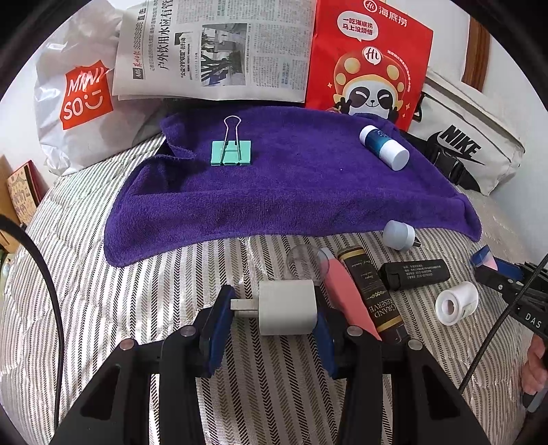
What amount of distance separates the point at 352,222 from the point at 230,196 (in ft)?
0.31

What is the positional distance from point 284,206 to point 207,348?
0.10m

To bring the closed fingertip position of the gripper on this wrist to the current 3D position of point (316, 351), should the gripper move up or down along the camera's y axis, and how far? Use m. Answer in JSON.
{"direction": "down", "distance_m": 0.030}

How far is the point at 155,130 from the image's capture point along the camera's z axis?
0.27 m

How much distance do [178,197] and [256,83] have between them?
0.22 m

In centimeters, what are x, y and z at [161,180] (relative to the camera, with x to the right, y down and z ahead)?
(-9.2, -4.9, 15.7)

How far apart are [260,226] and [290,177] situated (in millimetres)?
76

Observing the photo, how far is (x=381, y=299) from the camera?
11.8 cm

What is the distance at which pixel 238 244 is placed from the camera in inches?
5.93

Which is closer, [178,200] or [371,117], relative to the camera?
[178,200]

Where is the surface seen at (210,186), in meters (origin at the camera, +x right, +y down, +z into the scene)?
(-0.055, -0.047, 0.184)

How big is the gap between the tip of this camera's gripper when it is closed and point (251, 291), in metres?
0.01

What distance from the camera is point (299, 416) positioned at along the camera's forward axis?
0.263ft

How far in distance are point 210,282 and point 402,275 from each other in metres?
0.13

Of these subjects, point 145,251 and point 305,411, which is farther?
point 145,251

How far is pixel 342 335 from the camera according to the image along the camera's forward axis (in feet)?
0.23

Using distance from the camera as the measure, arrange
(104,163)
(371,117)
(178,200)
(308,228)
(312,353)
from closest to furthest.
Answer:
(312,353)
(178,200)
(308,228)
(104,163)
(371,117)

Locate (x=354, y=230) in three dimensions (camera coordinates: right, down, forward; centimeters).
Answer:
(6.9, -0.6, 16.2)

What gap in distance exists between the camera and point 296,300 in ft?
0.31

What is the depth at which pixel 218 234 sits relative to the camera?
149 millimetres

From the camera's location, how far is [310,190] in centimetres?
13.9

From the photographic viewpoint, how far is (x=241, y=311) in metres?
0.11

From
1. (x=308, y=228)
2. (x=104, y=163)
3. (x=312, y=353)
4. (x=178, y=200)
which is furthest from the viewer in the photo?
(x=104, y=163)

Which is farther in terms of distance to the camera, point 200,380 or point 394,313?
point 394,313

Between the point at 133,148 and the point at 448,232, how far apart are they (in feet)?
1.44

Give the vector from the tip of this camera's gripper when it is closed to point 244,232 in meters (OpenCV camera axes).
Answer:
(-0.018, -0.038, 0.021)

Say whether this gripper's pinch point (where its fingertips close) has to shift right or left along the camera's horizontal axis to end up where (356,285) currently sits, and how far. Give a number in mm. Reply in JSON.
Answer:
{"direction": "right", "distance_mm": 56}
